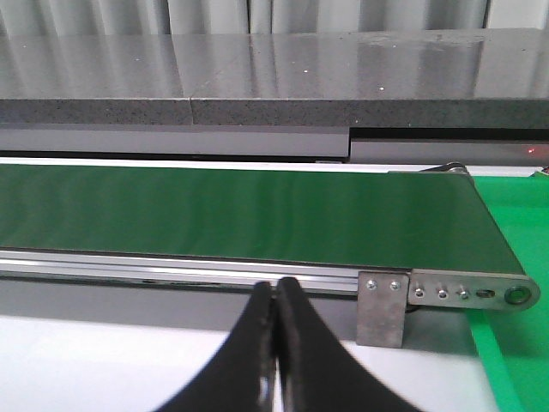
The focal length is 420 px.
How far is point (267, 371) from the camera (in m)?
0.072
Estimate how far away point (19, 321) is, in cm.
35.3
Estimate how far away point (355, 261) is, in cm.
29.5
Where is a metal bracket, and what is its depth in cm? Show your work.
Position in the image: (382, 289)
Edge pixels: (358, 308), (405, 309)
Size in the image = √((405 - 358)² + (309 - 308)²) = 47 px
Real size ≈ 3.2 cm
Distance from the camera = focal length × real size / size in the image = 420 × 3.2 / 47 = 28.6 cm
